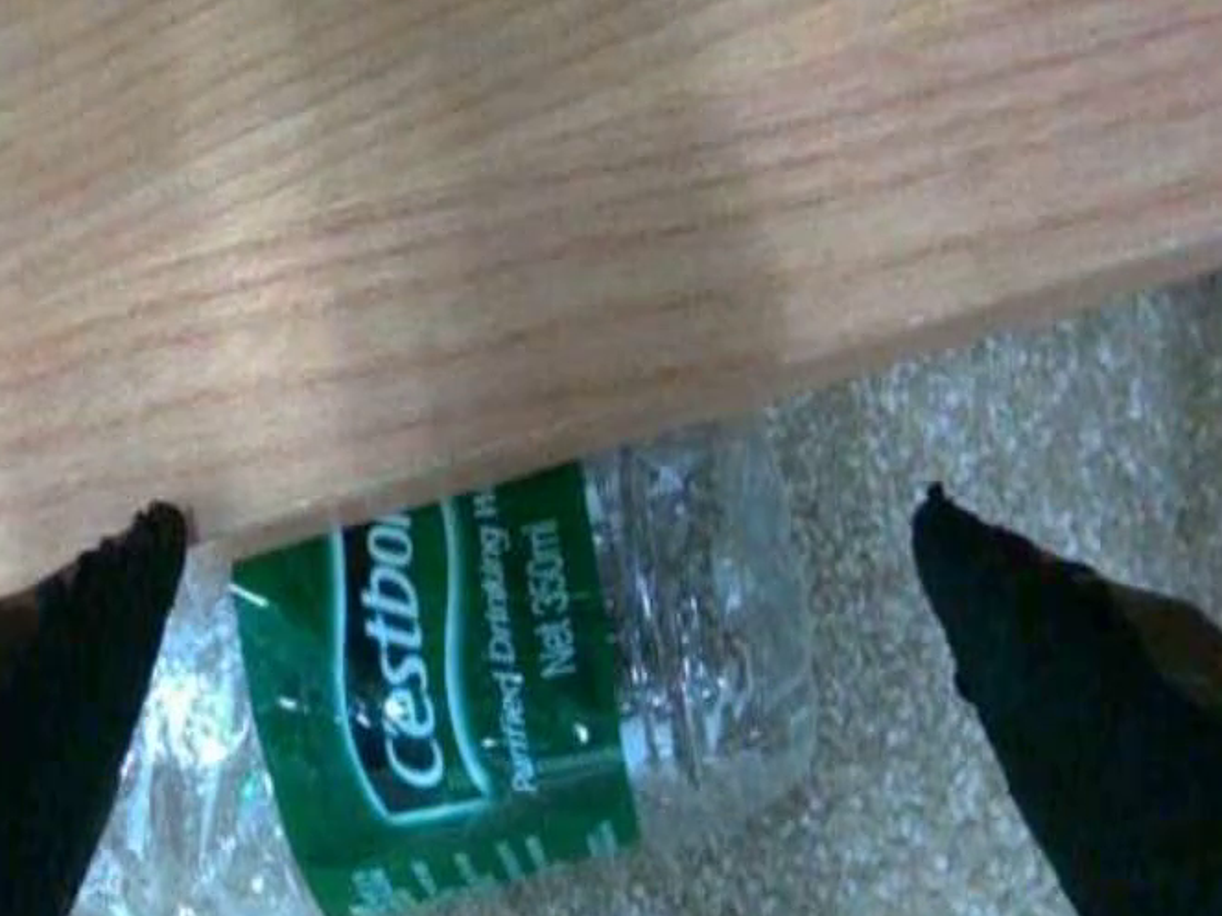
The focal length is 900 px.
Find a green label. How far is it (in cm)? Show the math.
Location: (428, 647)
Endpoints: (264, 749), (615, 653)
Apparent size = √((615 − 264)² + (749 − 653)²) = 364 px
Real size ≈ 5.5 cm
Distance from the camera = focal length × real size / apparent size = 900 × 5.5 / 364 = 13.6 cm
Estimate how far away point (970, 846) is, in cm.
17.5
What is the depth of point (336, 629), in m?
0.13
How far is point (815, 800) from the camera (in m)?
0.18
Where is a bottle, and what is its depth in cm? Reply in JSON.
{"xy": [620, 634], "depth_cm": 13.0}
